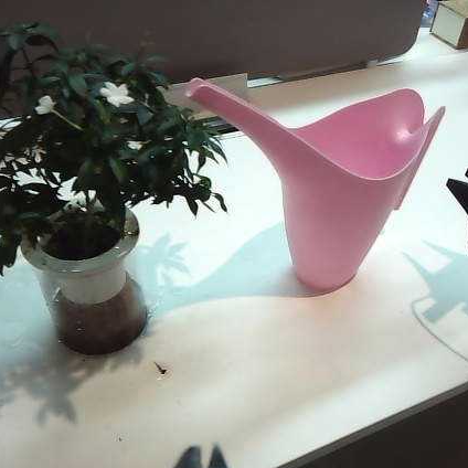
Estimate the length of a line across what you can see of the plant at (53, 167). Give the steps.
Physical size ≈ 20.1 cm
Edges: (27, 24), (70, 258)
Size in pixels = sqrt((70 - 27)^2 + (258 - 24)^2) = 238 px
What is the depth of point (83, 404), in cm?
51.1
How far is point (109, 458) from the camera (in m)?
0.474
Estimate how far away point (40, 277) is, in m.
0.502
